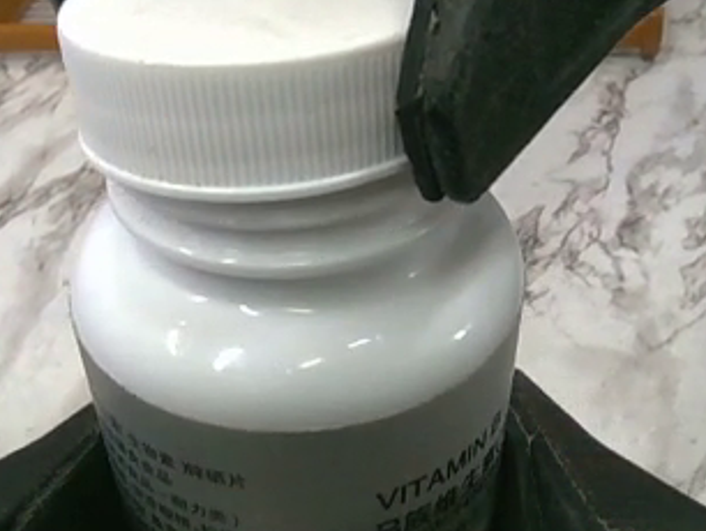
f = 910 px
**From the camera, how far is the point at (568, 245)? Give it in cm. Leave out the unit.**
47.5

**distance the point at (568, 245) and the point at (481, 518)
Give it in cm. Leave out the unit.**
38.1

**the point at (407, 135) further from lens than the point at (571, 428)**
Nope.

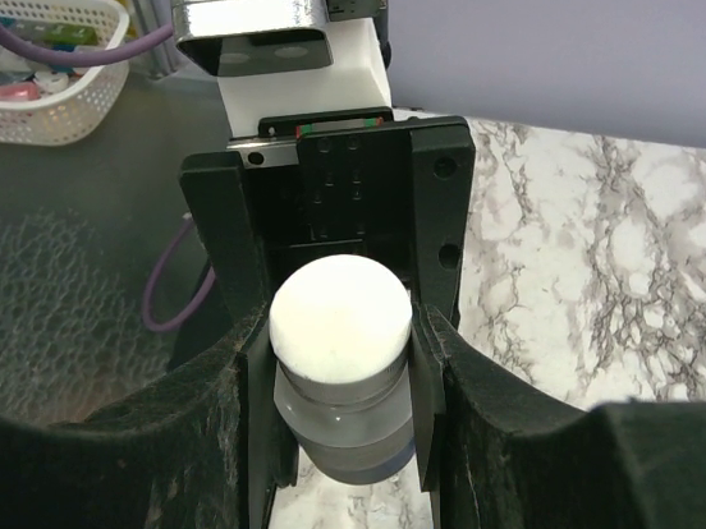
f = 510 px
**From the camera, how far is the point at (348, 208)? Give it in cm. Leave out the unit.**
19.8

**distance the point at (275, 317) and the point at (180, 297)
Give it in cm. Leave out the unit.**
42.5

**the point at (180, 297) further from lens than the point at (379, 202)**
Yep.

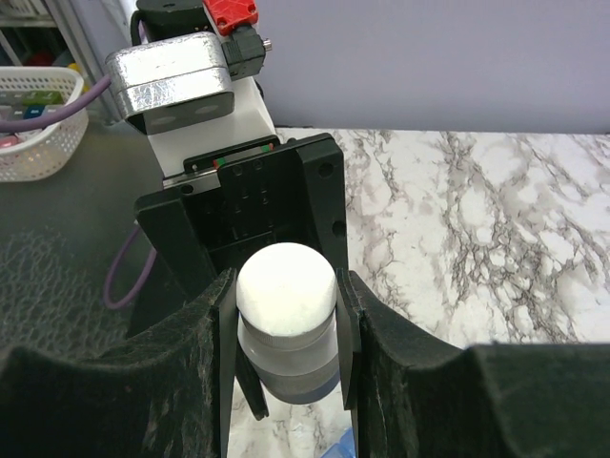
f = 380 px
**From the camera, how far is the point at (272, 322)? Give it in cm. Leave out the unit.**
13.2

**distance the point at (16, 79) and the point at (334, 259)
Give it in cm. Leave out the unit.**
79.9

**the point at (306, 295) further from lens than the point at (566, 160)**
Nope.

